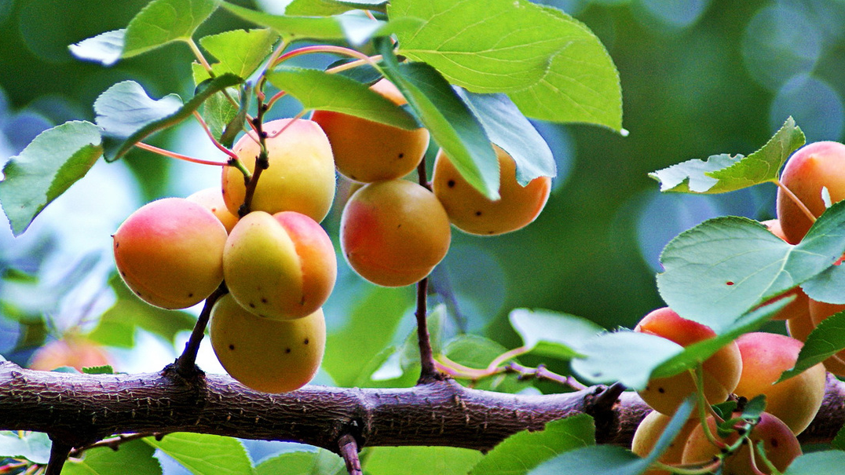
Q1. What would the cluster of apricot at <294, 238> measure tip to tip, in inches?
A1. 5.8

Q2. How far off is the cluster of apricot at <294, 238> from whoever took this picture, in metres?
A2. 0.427

